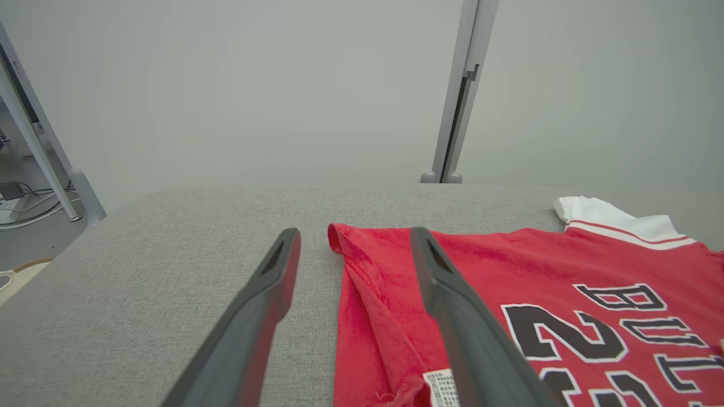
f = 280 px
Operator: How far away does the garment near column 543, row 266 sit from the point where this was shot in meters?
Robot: 0.252 metres
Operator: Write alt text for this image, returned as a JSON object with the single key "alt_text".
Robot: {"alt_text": "Robot gripper above a grey surface with a red jersey lying on it"}
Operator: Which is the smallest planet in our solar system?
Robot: Mercury
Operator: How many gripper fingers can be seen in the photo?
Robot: Two
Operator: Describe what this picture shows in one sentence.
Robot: Two dark gripper fingers reach over a grey textured surface where a red sports jersey with white trim and black-and-white lettering lies in front of pale panels.
